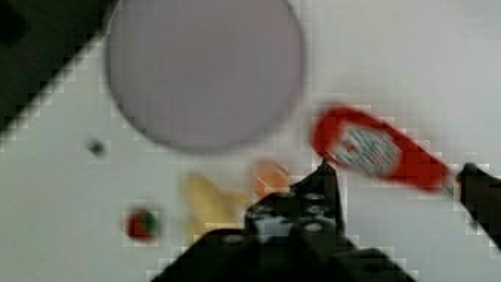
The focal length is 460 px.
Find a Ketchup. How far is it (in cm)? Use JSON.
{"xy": [380, 152], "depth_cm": 53.4}
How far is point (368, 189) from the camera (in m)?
0.566
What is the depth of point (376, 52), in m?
0.564
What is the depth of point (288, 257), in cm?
10.5
